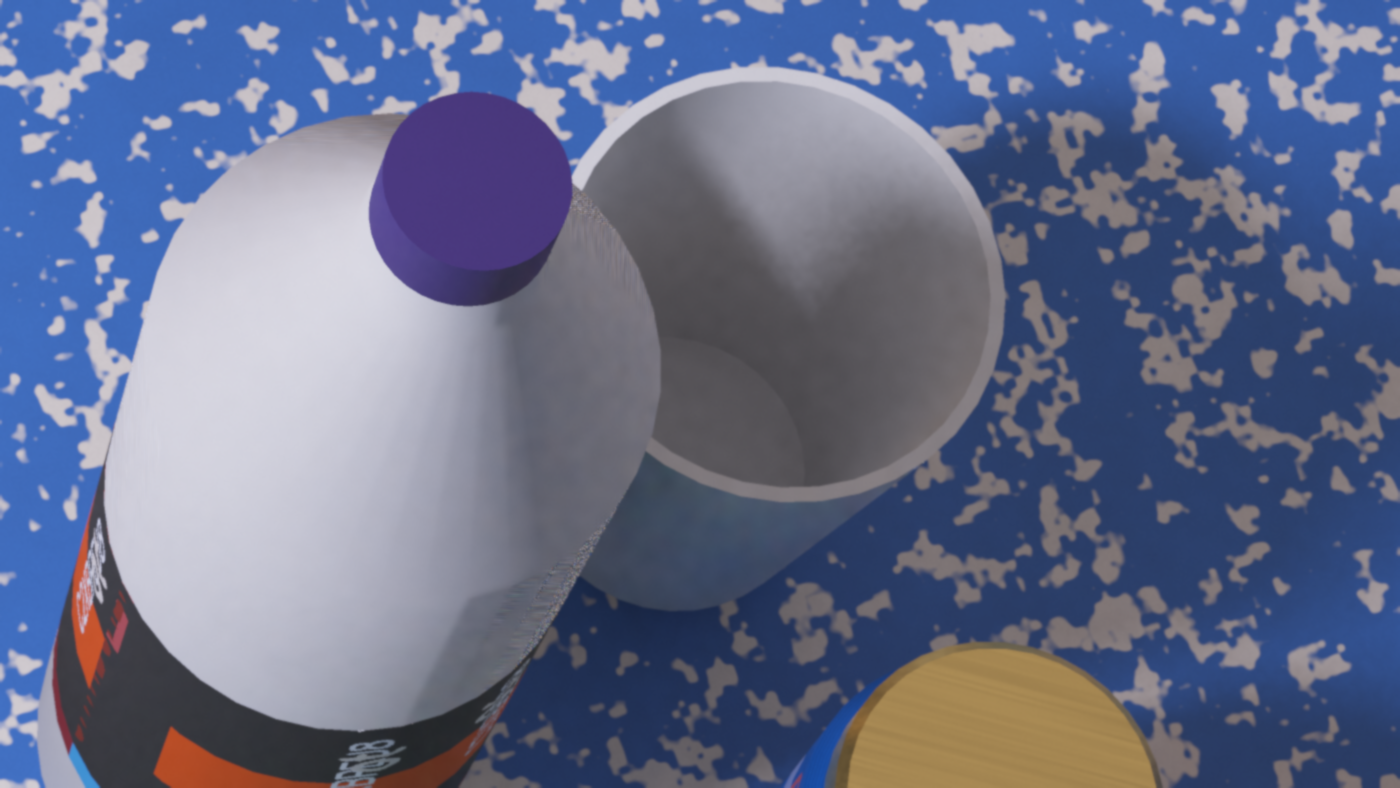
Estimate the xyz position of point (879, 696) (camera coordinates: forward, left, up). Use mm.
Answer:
(1005, -34, -57)

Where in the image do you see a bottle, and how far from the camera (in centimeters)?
[352,461], 86.8 centimeters

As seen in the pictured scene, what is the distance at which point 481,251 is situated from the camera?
0.83 metres

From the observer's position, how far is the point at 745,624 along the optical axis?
3.761ft

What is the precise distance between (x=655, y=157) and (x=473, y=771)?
14.0cm

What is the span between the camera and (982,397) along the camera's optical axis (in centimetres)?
117.5

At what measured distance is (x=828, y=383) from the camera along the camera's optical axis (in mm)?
1140

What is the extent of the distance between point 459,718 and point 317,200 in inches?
5.64

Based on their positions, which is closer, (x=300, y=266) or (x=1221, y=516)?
(x=300, y=266)

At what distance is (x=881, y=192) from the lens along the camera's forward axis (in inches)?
42.73

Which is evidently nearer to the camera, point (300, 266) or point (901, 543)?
point (300, 266)

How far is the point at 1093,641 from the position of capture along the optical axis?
116.1 centimetres

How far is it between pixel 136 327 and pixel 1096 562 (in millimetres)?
215

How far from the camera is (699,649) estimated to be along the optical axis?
114.3 centimetres

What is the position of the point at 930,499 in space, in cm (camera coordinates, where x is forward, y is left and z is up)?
(116.5, -5.0, -2.3)

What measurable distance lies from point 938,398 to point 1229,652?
0.420 ft

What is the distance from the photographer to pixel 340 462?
868 mm

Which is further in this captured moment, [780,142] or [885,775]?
[780,142]
